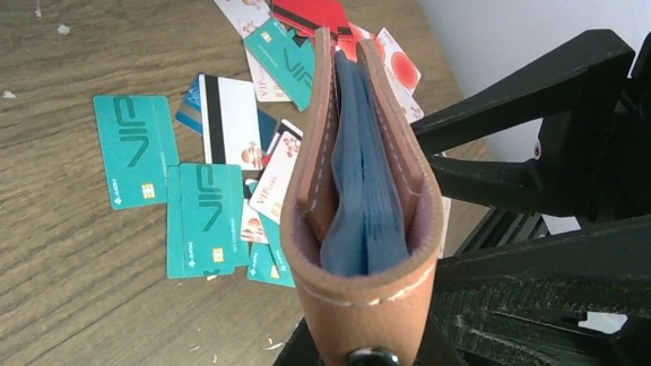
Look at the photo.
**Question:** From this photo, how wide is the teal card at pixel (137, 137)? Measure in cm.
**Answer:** Around 5.2 centimetres.

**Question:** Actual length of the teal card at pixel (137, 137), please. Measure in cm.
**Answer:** Around 8.5 centimetres.

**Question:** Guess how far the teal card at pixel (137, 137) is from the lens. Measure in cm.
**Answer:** Around 33.5 centimetres.

